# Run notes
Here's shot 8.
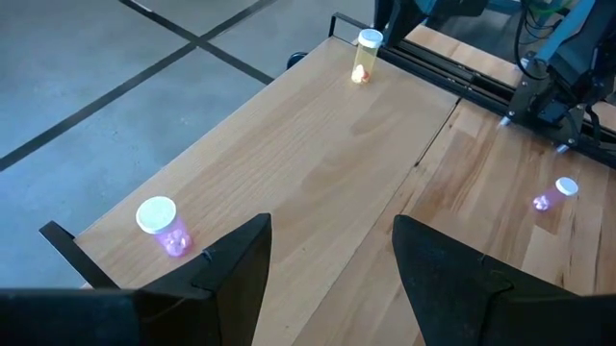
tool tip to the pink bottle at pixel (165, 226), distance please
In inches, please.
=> Around 5.9 inches, I'd say.
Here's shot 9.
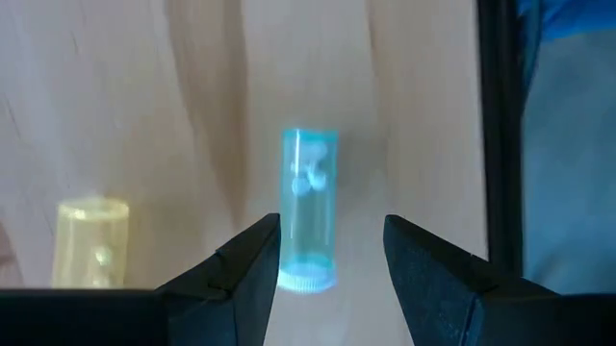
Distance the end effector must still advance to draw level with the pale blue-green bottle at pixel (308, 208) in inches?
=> 0.9 inches or so.
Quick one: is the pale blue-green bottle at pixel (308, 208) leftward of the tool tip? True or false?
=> True.
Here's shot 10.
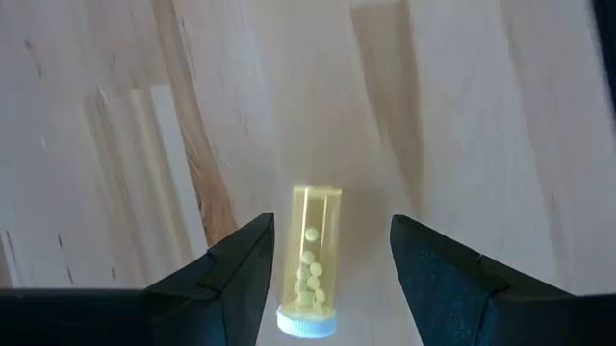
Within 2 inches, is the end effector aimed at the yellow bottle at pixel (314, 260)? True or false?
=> True.
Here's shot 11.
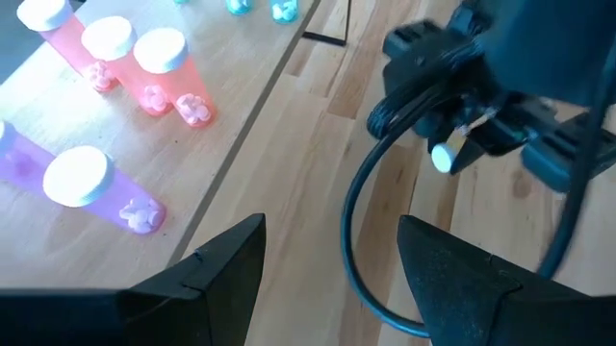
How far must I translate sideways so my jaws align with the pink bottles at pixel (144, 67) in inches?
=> Roughly 3.8 inches left for the pink bottles at pixel (144, 67).
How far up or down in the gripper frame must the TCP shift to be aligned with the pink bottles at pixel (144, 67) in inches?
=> 2.1 inches up.
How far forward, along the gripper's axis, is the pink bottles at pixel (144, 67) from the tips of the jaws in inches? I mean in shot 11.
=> 2.9 inches forward.
